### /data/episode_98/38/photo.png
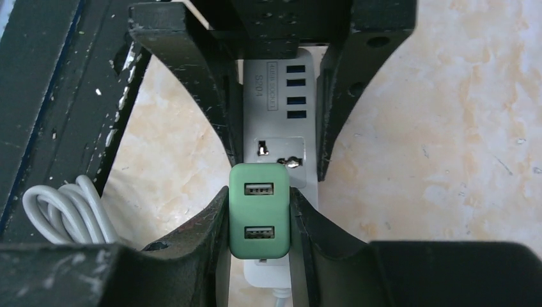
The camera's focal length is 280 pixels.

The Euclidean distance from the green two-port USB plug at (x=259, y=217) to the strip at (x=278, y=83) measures 103 mm.
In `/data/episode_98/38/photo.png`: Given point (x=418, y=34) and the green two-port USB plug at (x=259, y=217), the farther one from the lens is point (x=418, y=34).
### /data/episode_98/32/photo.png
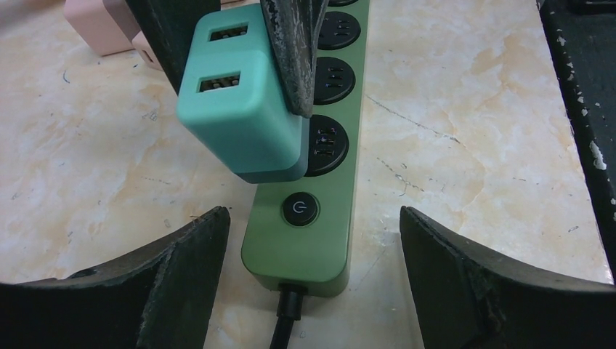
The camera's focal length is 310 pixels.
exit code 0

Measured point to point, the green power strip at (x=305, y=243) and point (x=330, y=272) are 16 mm apart.
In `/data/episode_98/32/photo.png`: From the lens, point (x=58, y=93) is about 243 mm away.
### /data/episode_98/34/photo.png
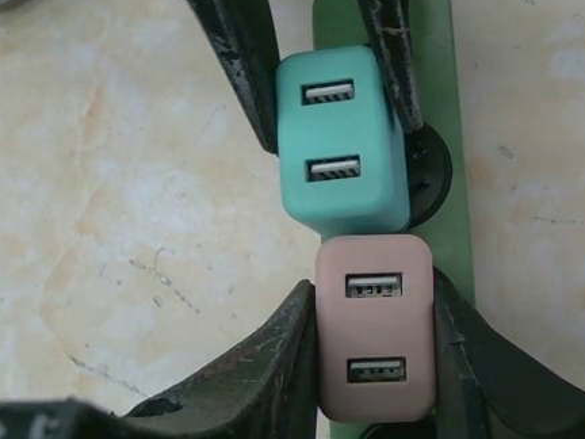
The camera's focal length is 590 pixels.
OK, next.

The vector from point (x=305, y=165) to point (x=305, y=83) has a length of 20 mm.
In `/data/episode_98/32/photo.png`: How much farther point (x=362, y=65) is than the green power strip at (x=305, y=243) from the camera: 52 mm.
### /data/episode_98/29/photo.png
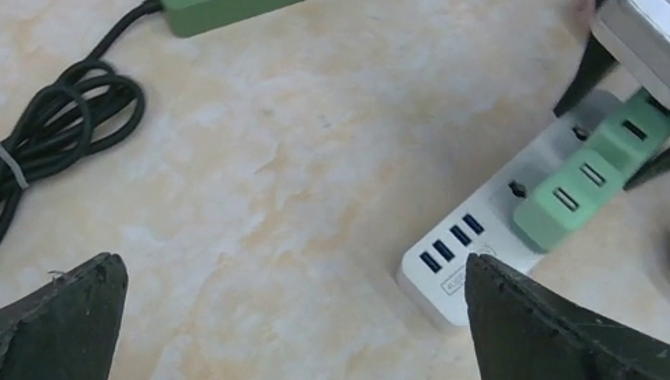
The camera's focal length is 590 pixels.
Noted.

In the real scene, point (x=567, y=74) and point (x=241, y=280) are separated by 254 mm, point to point.
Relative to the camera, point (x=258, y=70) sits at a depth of 393 mm.
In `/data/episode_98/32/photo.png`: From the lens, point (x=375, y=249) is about 156 mm away.
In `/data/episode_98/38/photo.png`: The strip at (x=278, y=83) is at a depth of 185 mm.
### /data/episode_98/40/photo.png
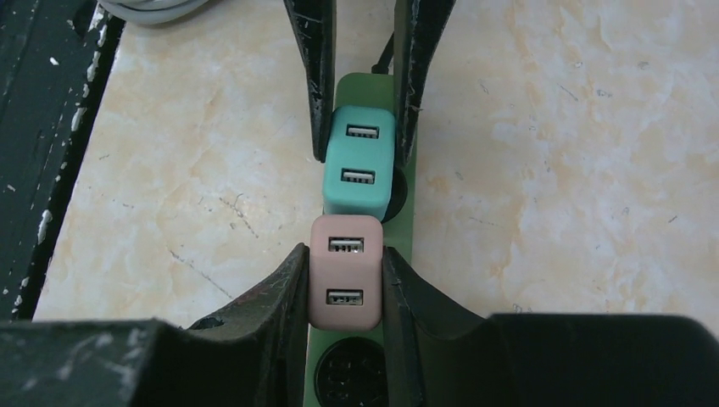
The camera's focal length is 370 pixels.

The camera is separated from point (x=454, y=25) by 242 mm.
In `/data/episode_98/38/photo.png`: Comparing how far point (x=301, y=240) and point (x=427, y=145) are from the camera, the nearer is point (x=301, y=240).
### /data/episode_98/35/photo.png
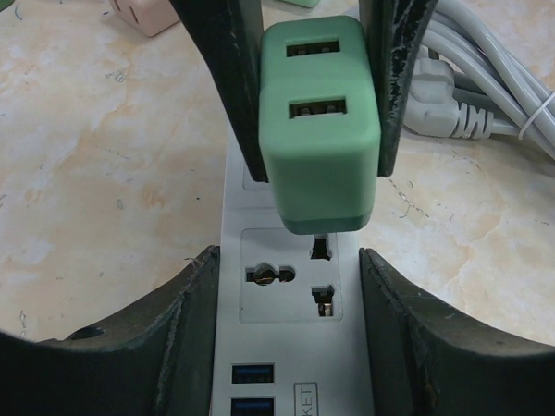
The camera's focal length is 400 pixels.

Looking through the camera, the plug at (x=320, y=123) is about 83 mm away.
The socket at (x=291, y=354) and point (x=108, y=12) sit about 250 mm from each other.
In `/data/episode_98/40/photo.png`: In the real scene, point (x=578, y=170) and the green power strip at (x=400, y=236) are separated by 135 mm, point to point.
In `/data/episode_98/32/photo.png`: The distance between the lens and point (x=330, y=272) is 124 mm.
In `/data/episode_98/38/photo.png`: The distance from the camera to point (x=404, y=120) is 209 mm.
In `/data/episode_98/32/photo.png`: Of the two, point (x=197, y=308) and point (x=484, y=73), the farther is point (x=484, y=73).
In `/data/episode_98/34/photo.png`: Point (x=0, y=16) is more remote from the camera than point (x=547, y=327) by 55 mm.
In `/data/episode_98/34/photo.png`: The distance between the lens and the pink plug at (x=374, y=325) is 124 mm.
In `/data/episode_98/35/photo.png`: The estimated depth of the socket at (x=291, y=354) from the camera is 123 mm.
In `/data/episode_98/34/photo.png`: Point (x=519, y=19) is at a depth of 209 mm.
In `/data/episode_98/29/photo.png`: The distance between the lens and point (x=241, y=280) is 335 mm.
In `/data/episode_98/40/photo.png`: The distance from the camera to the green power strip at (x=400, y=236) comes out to 178 mm.
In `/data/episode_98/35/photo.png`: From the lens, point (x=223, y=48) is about 82 mm away.
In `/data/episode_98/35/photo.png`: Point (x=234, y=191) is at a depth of 149 mm.
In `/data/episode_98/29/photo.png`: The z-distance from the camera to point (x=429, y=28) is 415 mm.
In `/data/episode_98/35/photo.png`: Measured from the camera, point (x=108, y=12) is 262 mm away.
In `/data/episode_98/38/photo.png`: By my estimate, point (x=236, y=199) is 115 mm from the camera.
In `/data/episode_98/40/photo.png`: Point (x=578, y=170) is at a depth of 231 mm.
